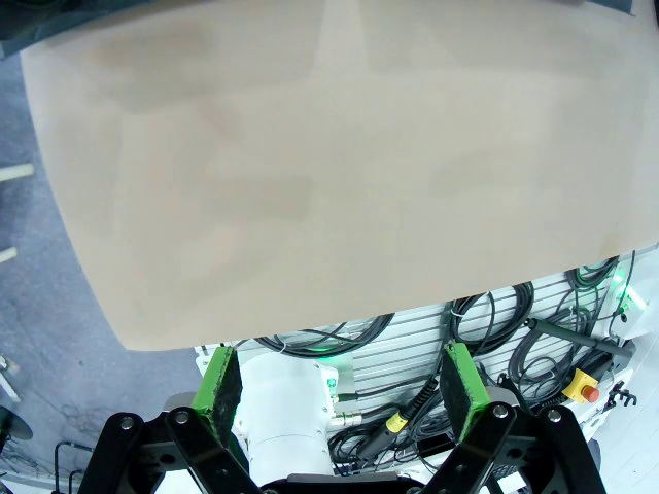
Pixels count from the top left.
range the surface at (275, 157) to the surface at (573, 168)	29.8 centimetres.
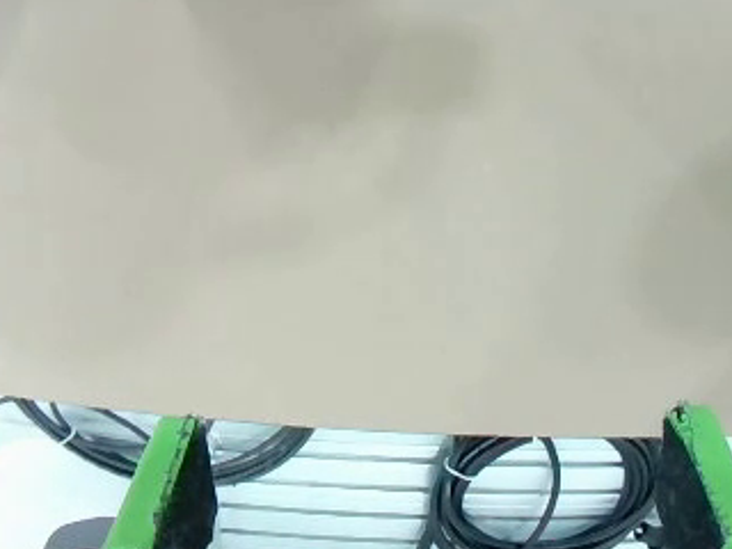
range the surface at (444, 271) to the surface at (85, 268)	15.7 centimetres.
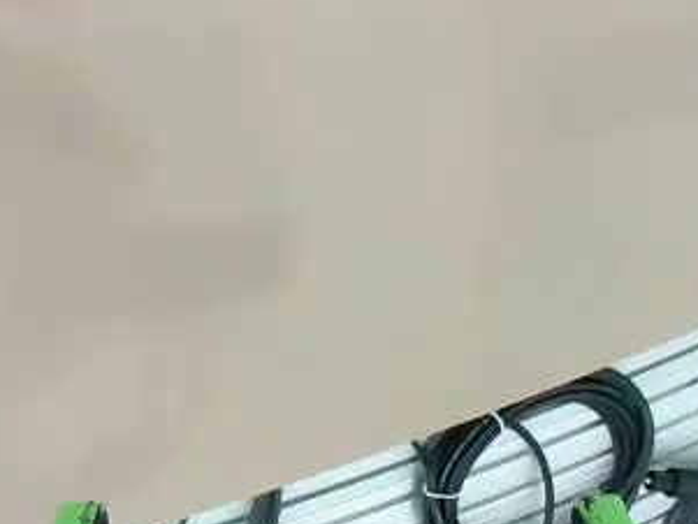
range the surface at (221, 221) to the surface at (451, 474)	29.3 centimetres.
